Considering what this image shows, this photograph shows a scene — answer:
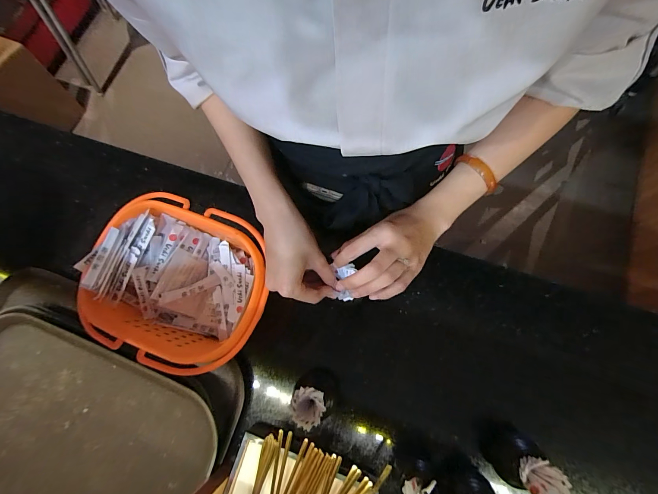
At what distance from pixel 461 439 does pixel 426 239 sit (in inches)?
10.49

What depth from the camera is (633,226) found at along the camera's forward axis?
115.4 cm

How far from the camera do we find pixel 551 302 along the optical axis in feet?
1.391

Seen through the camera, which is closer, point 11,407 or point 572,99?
point 572,99

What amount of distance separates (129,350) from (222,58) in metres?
0.397

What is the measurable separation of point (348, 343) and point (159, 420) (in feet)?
0.855

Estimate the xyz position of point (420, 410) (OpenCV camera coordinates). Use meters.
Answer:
(0.123, 0.219, 0.410)

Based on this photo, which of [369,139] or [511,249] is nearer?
[369,139]

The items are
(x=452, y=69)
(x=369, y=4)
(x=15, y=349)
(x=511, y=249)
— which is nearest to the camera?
(x=369, y=4)

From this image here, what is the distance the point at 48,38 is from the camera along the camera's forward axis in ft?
5.054

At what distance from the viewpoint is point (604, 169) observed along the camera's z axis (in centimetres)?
126.9

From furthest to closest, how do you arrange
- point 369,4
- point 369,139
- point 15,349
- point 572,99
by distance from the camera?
1. point 15,349
2. point 572,99
3. point 369,139
4. point 369,4

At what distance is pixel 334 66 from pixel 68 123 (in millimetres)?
1811

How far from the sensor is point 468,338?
43.1 cm

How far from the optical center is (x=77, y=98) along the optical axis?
1517mm

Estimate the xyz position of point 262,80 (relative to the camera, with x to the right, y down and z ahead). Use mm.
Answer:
(-47, -119, 219)

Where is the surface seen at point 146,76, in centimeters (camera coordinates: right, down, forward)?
(-87.8, -81.8, 147.4)

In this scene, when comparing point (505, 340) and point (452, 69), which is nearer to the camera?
point (452, 69)

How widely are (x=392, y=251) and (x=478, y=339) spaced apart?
0.222 metres

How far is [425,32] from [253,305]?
30.4 centimetres

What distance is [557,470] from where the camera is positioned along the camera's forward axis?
309 millimetres

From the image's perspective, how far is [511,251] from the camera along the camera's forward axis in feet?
4.033

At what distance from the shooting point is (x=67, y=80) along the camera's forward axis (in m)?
1.473
